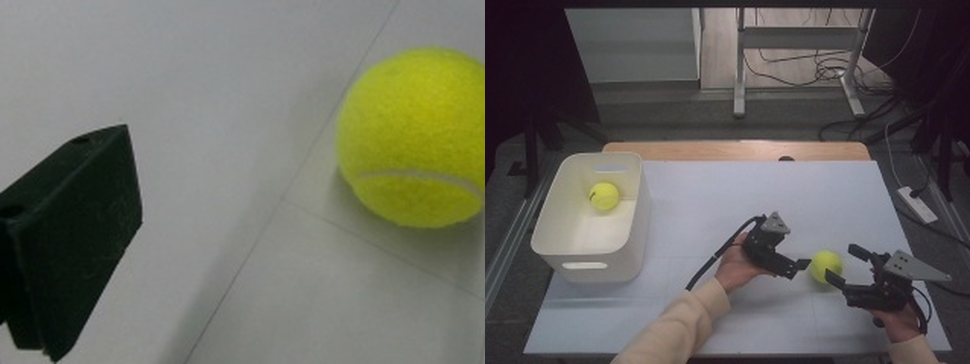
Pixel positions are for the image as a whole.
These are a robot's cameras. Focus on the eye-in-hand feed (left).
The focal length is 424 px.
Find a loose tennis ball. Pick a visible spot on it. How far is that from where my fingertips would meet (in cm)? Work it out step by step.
Where the fingertips would meet: pixel (316, 164), depth ~ 10.8 cm
Loose tennis ball: pixel (427, 135), depth ~ 13.2 cm
Ahead = object depth - fingertip depth = 13.2 - 10.8 = 2.4 cm
Right of the fingertips ~ 3.6 cm
Down from the fingertips ~ -1.0 cm
Total distance = sqrt(ahead**2 + right**2 + down**2) = sqrt(2.4**2 + 3.6**2 + (-1.0)**2) = 4.4 cm
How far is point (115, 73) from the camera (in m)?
0.199
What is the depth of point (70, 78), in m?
0.192
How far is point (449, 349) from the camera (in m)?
0.153
